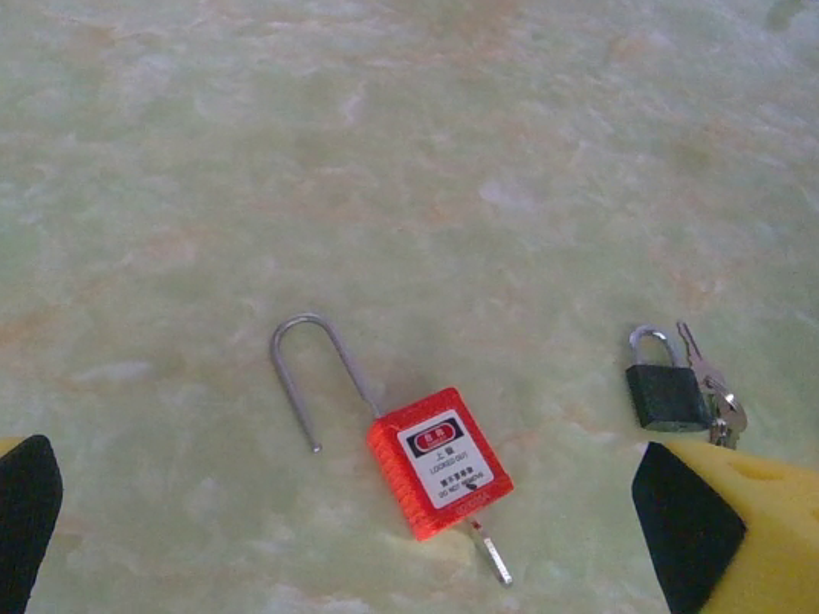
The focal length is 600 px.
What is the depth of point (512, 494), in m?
0.244
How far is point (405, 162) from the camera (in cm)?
34.0
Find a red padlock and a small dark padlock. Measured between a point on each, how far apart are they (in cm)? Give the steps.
Red padlock: at (442, 469), depth ≈ 22.4 cm
Small dark padlock: at (670, 403), depth ≈ 26.9 cm
Gap in the image plane ≈ 11.1 cm
Depth gap = 26.9 − 22.4 = 4.5 cm
Straight-line distance = √(gap in the image plane² + depth gap²) = √(11.1² + 4.5²) = 12.0 cm
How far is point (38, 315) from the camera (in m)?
0.249
